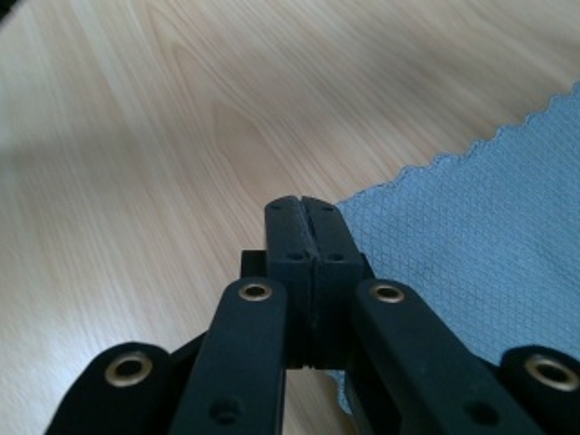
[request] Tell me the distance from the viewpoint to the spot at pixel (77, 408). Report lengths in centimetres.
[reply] 5.0 cm
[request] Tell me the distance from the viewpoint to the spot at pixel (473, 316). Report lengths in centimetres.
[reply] 14.5 cm
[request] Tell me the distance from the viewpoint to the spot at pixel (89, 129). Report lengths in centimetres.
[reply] 19.5 cm
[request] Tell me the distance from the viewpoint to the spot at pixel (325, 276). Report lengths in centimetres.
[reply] 8.1 cm
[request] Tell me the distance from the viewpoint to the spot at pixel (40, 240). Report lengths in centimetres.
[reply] 16.0 cm
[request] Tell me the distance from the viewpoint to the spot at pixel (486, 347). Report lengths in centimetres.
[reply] 13.9 cm
